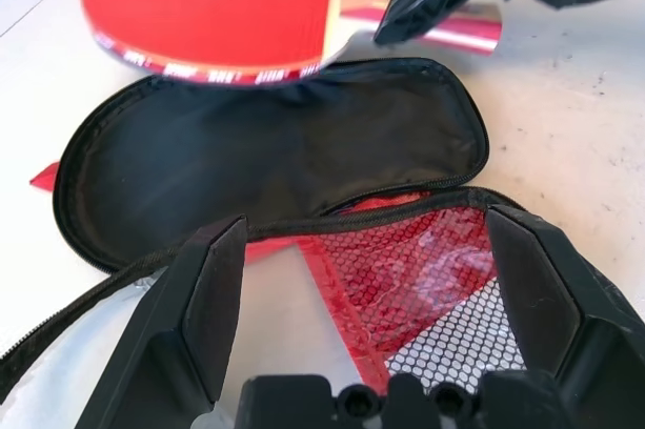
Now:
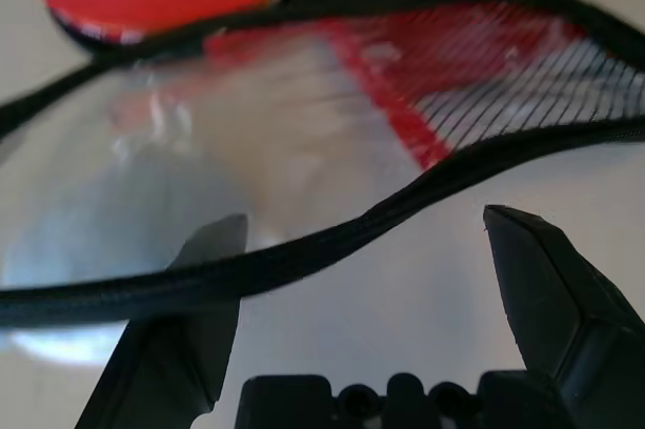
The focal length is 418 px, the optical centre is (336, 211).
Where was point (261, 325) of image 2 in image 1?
out of view
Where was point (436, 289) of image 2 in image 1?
out of view
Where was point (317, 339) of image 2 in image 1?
out of view
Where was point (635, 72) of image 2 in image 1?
hidden
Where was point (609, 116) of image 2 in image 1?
hidden
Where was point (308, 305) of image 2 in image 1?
out of view
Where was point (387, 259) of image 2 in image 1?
out of view
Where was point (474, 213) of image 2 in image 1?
out of view
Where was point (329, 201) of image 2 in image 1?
out of view
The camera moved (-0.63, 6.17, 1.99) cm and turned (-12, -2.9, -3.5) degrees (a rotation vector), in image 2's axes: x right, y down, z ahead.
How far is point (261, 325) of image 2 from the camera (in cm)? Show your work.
In image 1: out of view, so can't triangulate
Depth ≈ 16.0 cm
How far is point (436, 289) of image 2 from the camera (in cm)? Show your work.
In image 1: out of view, so can't triangulate
Depth ≈ 16.0 cm
